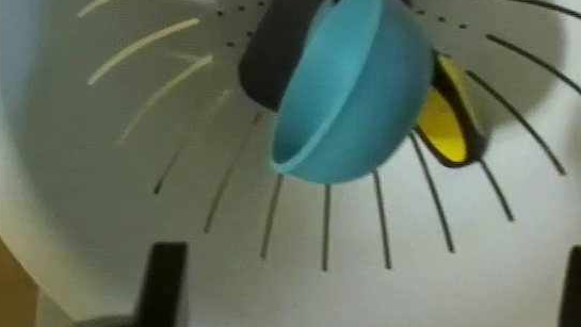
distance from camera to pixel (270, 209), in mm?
~368 millimeters
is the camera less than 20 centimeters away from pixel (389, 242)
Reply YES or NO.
NO
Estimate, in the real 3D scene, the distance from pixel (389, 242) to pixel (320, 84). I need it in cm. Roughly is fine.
~11 centimeters
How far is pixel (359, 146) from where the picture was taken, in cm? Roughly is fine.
~24 centimeters
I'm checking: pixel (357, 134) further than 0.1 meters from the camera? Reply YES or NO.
YES
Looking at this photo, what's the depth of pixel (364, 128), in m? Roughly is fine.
~0.24 meters
